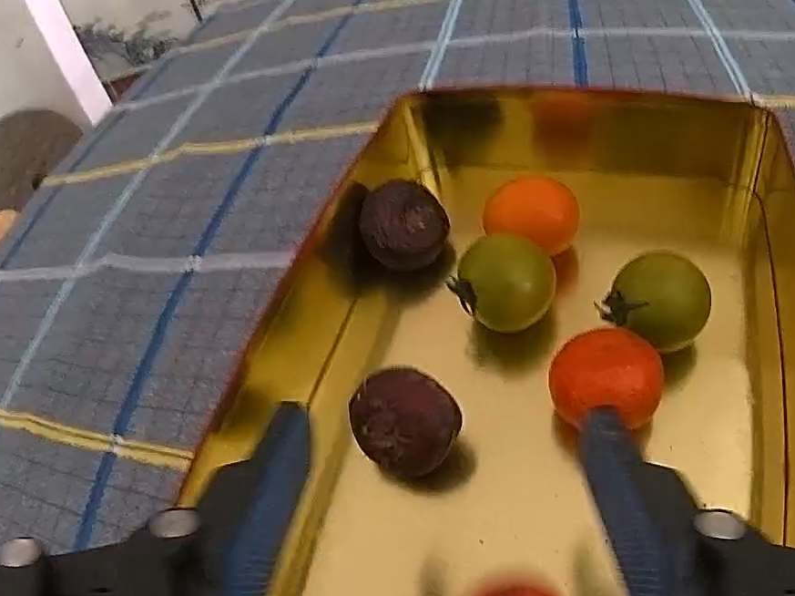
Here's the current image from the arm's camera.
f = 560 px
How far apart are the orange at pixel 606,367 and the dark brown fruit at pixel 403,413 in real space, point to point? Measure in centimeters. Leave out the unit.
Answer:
6
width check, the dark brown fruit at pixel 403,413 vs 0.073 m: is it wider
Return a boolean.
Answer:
false
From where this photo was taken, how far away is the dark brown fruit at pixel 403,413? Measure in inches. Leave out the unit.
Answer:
7
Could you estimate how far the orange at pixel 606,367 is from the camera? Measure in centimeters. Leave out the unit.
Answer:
16
